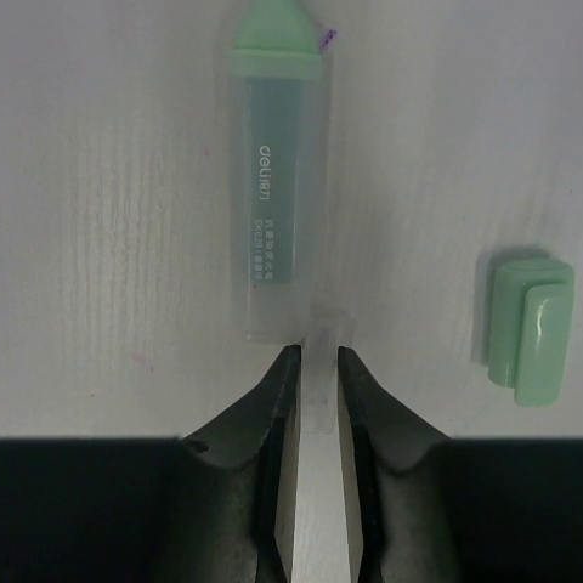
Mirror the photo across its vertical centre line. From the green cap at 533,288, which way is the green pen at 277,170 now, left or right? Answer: Right.
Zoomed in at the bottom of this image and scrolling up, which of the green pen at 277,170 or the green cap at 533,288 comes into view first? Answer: The green cap.
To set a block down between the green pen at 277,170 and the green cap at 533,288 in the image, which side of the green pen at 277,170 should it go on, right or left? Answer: Right.
